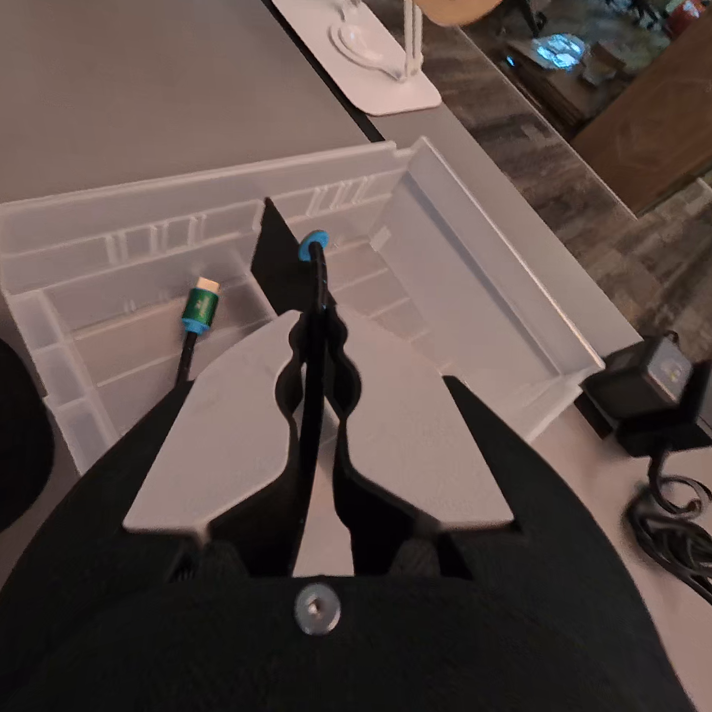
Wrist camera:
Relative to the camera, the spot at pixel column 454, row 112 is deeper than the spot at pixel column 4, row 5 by 1.736 meters.
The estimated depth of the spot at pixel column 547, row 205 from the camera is 2.025 meters.
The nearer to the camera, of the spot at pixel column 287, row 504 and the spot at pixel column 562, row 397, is the spot at pixel column 287, row 504.
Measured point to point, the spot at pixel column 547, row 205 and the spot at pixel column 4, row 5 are 2.183 meters apart.
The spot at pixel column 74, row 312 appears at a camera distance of 0.219 meters.
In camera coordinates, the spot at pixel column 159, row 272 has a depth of 0.236 meters.
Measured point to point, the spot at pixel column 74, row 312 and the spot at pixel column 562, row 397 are 0.300 meters apart.
